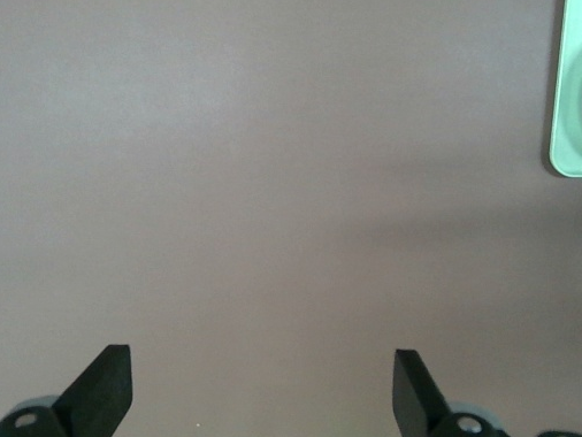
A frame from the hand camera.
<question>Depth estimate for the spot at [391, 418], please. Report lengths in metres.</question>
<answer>0.69 m</answer>
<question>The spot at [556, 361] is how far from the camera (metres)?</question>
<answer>0.66 m</answer>
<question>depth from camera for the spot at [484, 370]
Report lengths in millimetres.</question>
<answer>669 mm</answer>
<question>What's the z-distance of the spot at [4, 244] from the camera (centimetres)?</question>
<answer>64 cm</answer>
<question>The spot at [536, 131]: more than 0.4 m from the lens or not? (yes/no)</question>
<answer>Yes</answer>
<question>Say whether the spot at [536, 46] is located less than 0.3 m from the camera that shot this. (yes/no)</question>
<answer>No</answer>
